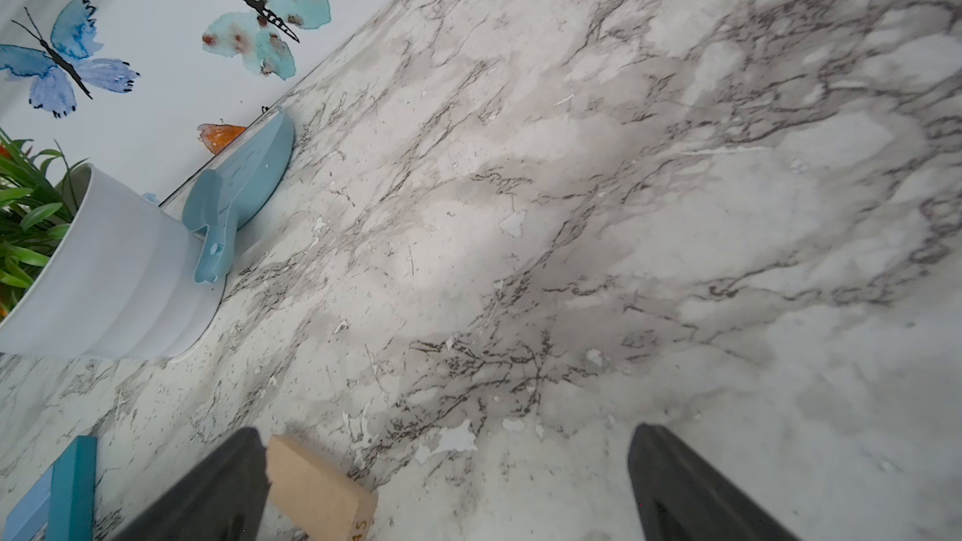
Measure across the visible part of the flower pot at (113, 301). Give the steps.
True size ≈ 11.4 cm
Opposite edges: (45, 266), (186, 350)
Size in pixels = sqrt((186 - 45)^2 + (350 - 266)^2) = 164 px
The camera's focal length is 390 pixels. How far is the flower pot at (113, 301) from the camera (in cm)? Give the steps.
Distance = focal length * true size / size in pixels = 390 * 11.4 / 164 = 27.1 cm
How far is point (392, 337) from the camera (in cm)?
23.0
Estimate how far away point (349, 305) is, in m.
0.26
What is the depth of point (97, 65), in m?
0.41
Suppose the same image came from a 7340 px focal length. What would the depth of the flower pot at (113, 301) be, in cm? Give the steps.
Distance = focal length * true size / size in pixels = 7340 * 11.4 / 164 = 510.2 cm
